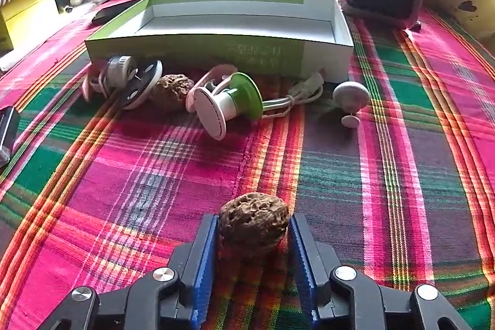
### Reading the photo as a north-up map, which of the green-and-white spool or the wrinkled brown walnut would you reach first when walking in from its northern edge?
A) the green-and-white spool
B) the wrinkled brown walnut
A) the green-and-white spool

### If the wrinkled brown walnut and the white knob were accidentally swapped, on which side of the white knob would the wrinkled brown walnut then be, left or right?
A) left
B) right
B) right

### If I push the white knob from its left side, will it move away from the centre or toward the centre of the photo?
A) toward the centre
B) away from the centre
B) away from the centre

